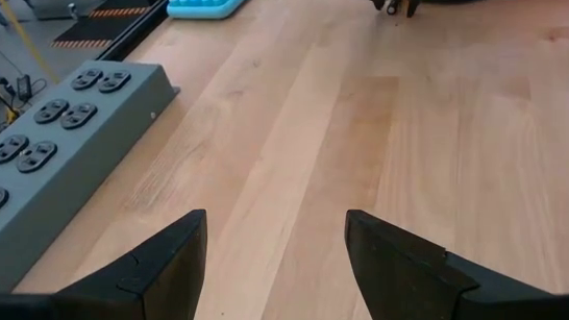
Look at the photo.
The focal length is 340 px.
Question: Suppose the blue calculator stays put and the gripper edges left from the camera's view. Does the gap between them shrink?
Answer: yes

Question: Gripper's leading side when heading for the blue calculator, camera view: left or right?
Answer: left

